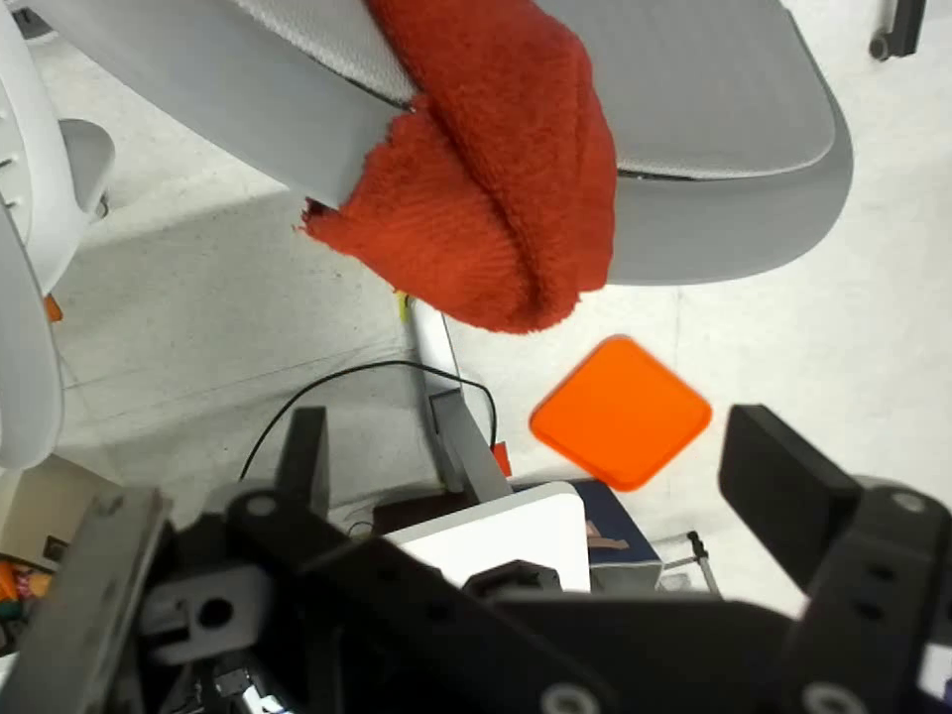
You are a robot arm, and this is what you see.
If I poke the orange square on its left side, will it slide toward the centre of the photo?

no

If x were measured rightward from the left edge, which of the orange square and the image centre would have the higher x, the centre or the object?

the object

